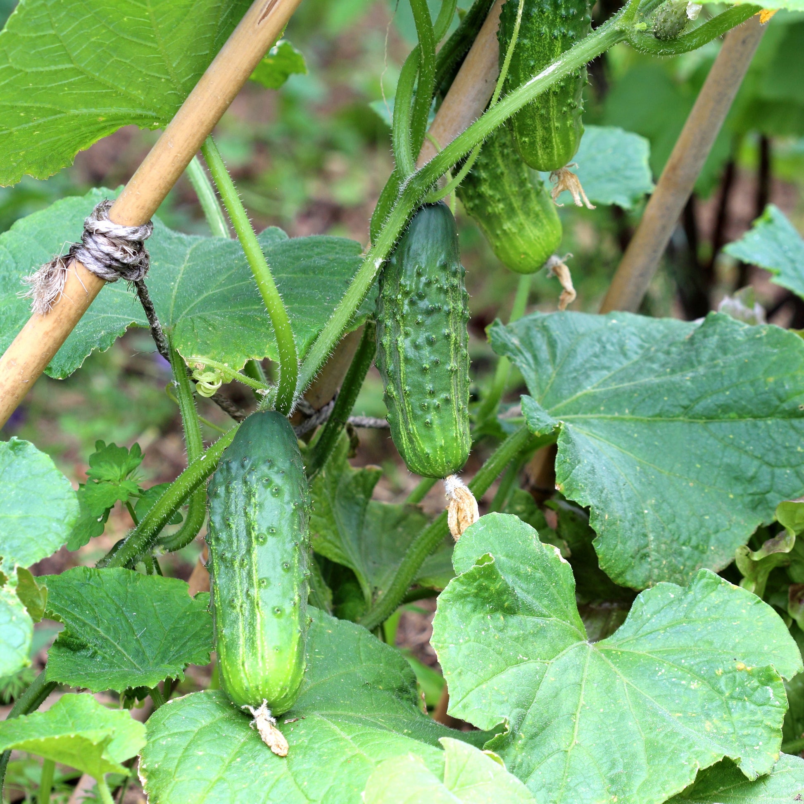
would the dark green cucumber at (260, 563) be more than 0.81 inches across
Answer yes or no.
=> Yes.
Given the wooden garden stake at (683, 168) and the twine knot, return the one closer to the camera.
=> twine knot
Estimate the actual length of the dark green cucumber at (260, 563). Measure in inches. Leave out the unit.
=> 4.4
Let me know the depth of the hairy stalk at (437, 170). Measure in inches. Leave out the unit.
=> 21.1
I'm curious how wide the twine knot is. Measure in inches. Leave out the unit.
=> 1.0
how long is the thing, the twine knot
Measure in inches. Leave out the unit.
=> 2.2
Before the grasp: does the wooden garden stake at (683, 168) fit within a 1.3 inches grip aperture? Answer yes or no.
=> Yes.
